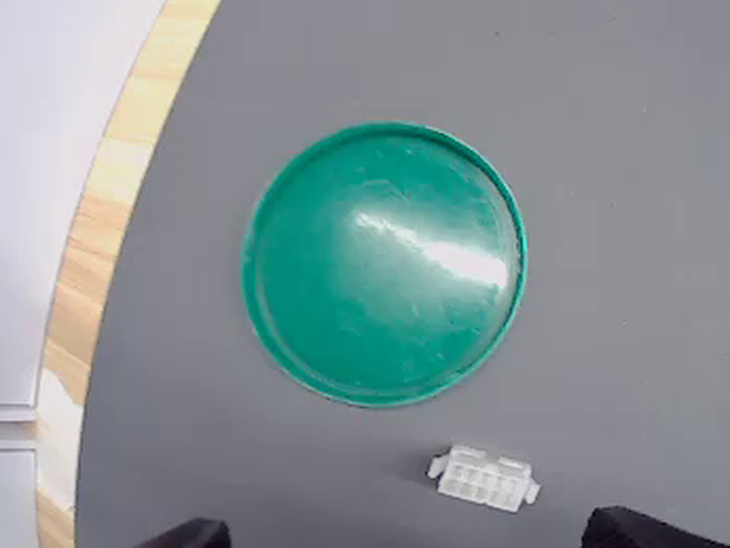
What distance separates the green lid seen at 381,263 from the camera? (Unit: millimeters) Reply in plain English.
Along the camera's viewing axis, the green lid seen at 381,263 is 181 mm out.

How far does the camera sit from the white terminal seen at 483,481? (Unit: millimeters) Reply in plain English.
The white terminal seen at 483,481 has a depth from the camera of 148 mm.

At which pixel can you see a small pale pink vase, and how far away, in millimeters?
I can't find the small pale pink vase in this picture.

What's the camera depth reading for the point at 445,274? (Unit: millimeters) Reply in plain English.
The point at 445,274 sits 176 mm from the camera.

